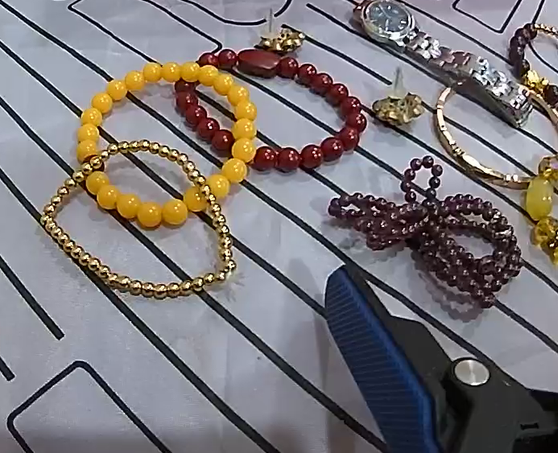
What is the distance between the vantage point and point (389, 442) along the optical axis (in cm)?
8.6

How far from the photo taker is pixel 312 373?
126 mm

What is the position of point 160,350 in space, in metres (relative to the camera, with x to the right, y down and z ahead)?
(-0.030, 0.033, 0.126)

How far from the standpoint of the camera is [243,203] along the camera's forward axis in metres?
0.154

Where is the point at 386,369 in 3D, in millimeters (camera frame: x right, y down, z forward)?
(22, 28, 92)

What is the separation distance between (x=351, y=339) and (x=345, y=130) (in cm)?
7.9

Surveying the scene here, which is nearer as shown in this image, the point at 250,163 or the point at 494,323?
the point at 494,323

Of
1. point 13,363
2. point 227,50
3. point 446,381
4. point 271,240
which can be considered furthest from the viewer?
point 227,50

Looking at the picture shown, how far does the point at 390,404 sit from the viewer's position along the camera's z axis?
89 mm

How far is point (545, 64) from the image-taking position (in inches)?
7.97

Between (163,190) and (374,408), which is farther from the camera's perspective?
(163,190)

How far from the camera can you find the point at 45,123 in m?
0.164

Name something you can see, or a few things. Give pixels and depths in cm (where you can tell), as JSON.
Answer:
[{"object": "gold bead bracelet", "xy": [135, 285]}, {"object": "thin gold bangle", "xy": [501, 136]}, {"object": "dark red bead bracelet", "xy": [280, 107]}, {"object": "gold stud earring", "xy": [396, 105], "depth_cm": 17.7}, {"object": "tangled purple bead strand", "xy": [430, 236]}, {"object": "silver watch", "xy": [441, 52], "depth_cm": 19.3}]

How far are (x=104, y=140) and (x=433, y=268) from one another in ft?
0.384

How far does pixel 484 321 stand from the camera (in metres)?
0.138

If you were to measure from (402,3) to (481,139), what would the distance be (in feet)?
0.279

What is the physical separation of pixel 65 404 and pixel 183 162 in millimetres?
83

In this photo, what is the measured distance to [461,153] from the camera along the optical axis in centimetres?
17.0
